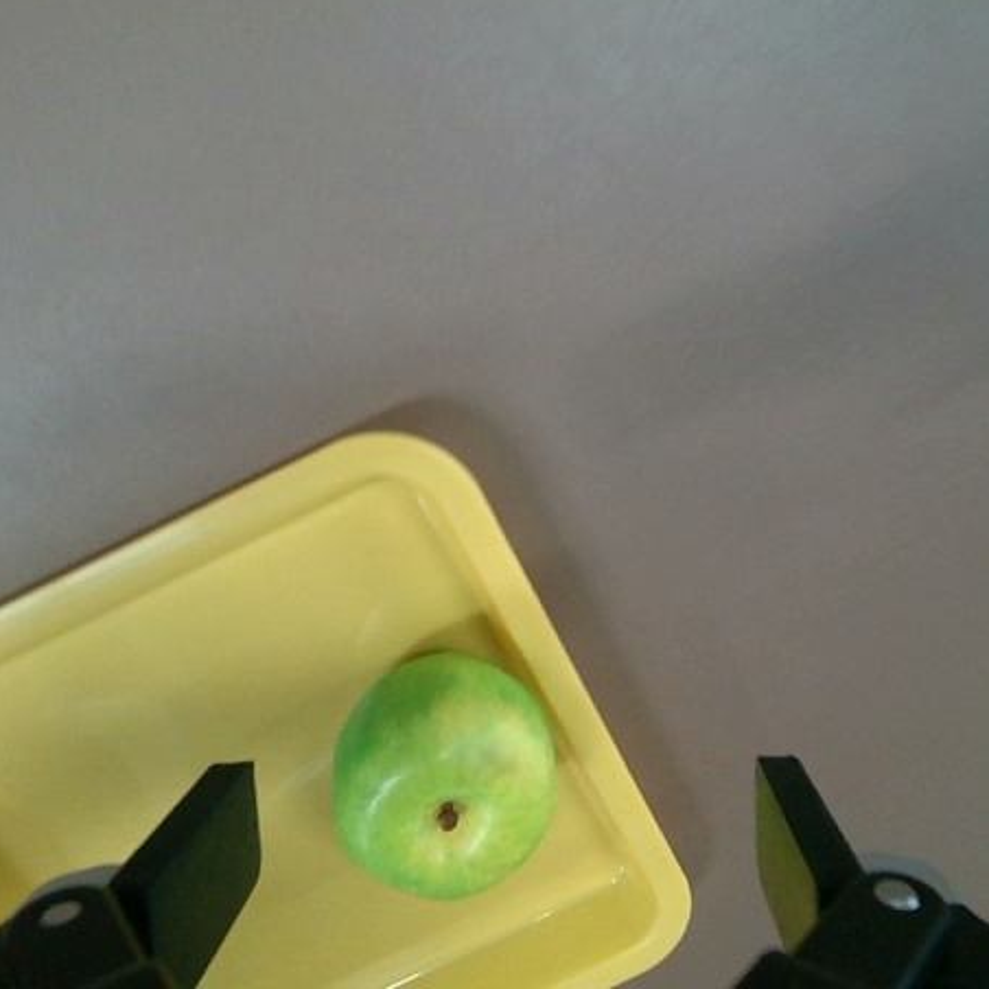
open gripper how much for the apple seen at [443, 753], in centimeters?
7.6 cm
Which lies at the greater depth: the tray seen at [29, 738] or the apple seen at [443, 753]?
the tray
